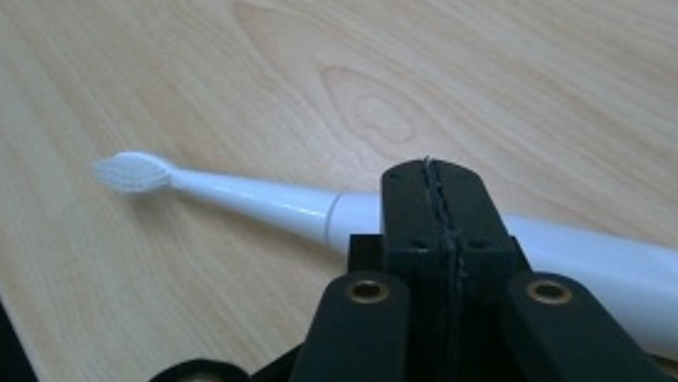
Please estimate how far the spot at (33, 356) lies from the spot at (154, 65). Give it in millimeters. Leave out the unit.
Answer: 112
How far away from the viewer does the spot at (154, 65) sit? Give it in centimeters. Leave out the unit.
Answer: 21.7
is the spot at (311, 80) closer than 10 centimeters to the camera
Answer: no
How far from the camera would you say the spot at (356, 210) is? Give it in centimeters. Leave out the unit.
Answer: 14.6
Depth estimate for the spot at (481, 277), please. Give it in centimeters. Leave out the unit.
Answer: 7.5
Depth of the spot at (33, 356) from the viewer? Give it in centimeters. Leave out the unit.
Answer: 17.2
